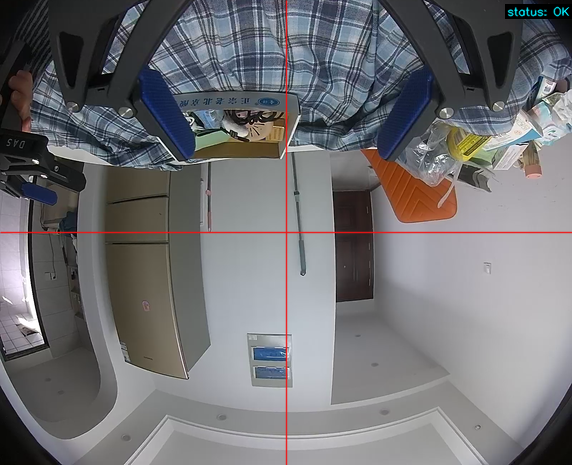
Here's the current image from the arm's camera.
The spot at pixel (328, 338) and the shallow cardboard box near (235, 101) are 63.2 inches apart.
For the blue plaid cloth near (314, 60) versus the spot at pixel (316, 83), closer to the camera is the blue plaid cloth near (314, 60).
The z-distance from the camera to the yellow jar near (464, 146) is 8.6 inches.
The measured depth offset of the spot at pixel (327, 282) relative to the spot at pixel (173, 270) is 15.8 inches.
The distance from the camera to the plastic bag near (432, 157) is 9.8 inches.
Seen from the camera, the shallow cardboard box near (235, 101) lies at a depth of 11.0 inches.
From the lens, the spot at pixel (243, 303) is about 58.6 inches away.
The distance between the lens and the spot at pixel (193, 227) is 55.5 inches.
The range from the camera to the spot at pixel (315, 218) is 59.3 inches.
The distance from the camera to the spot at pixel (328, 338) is 57.0 inches.
